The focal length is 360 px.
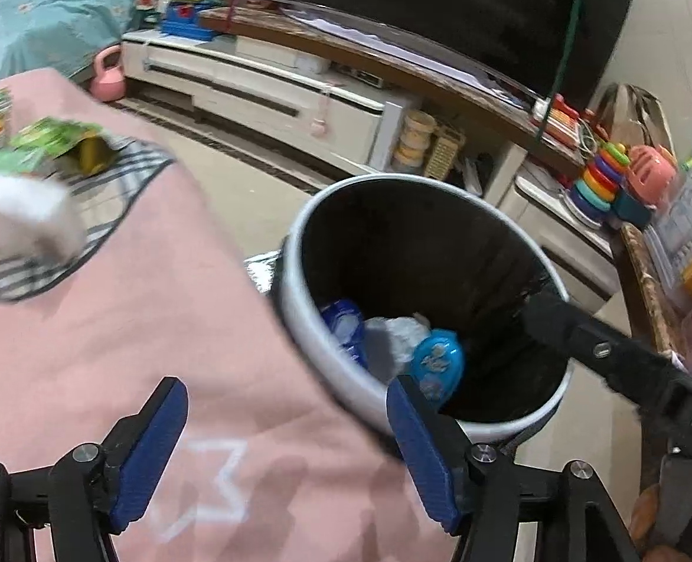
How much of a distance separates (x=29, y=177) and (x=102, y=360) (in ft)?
0.394

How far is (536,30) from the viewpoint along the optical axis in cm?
73.1

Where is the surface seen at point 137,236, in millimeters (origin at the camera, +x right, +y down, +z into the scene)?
(-128, -29, 199)

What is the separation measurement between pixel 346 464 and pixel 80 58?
5.476 ft

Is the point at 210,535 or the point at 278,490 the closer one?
the point at 210,535

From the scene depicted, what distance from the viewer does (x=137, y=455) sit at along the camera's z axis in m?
0.068

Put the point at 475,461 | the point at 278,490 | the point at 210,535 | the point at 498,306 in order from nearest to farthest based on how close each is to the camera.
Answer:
the point at 475,461, the point at 210,535, the point at 278,490, the point at 498,306

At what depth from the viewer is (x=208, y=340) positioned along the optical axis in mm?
166

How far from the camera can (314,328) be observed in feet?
0.543

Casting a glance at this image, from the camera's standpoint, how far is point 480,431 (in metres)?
0.150

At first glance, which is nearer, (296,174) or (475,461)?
(475,461)

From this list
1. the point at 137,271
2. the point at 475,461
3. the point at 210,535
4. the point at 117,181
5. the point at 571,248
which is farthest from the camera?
the point at 571,248

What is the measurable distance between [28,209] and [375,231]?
247mm

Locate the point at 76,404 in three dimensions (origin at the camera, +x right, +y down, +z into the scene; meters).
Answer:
(-0.122, 0.058, 0.127)

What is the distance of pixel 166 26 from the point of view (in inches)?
41.38

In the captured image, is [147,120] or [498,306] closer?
[498,306]

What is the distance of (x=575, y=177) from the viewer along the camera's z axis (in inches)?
31.86

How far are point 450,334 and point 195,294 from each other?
0.205 meters

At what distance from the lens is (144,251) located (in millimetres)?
193

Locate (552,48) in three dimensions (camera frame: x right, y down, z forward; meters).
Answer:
(0.608, -0.631, 0.736)

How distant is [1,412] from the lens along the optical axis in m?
0.107

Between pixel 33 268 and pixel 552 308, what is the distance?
277mm

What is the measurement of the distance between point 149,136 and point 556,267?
1.013 meters
